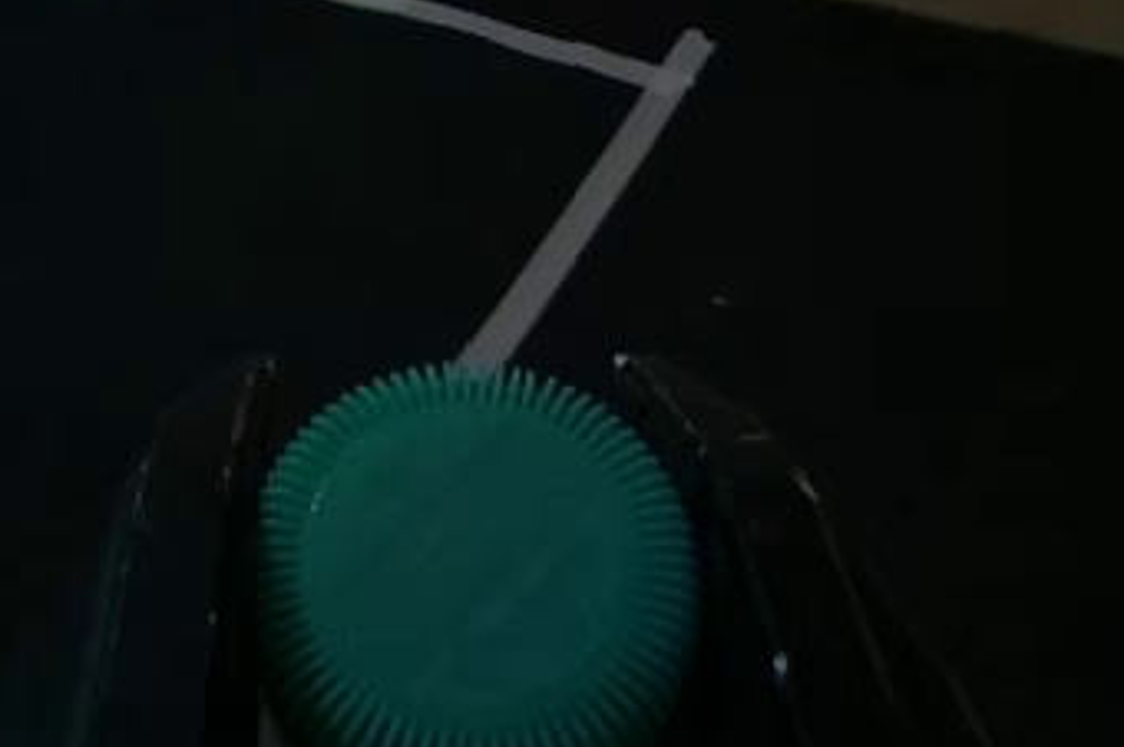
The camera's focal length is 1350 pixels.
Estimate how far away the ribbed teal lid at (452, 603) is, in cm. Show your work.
Actual span ~ 2.5 cm
Endpoints: (262, 603), (695, 603)
Apparent span = 695 - 262 = 433 px
Distance = focal length * actual span / apparent span = 1350 * 2.5 / 433 = 7.8 cm
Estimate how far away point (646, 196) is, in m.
1.22
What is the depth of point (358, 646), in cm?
7.8
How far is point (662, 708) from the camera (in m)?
0.08
